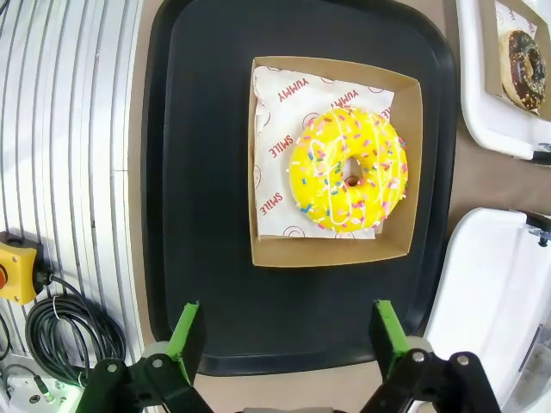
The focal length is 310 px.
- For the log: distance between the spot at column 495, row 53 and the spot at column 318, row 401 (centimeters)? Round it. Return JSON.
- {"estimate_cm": 42}
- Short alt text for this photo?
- Yellow sprinkled donut in a cardboard box
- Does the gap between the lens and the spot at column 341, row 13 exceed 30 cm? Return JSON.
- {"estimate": false}
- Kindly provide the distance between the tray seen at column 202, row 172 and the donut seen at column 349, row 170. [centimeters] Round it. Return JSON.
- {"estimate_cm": 11}
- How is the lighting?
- Bright, with some glare at the edges
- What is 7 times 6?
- 7 times 6 is 42.
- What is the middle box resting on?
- The middle box is resting on a black tray.
